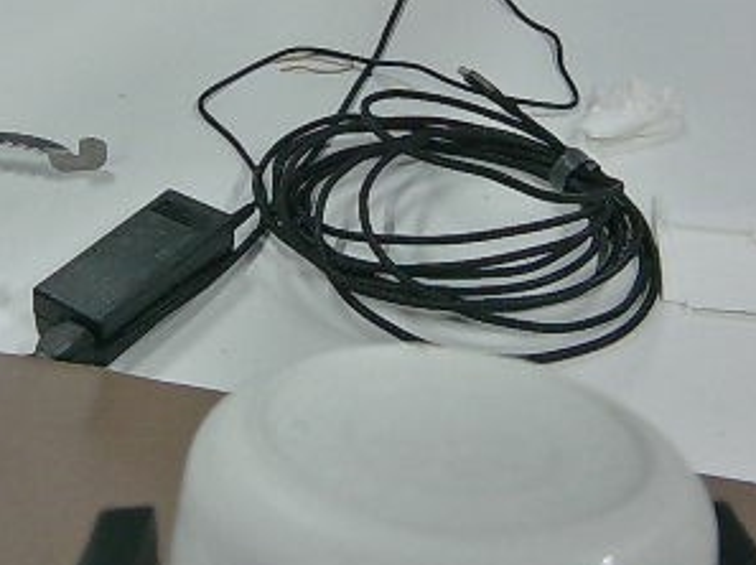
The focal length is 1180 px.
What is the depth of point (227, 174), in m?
0.714
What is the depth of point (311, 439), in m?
0.123
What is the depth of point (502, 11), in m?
0.927
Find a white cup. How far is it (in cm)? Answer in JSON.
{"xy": [439, 548], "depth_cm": 10.5}
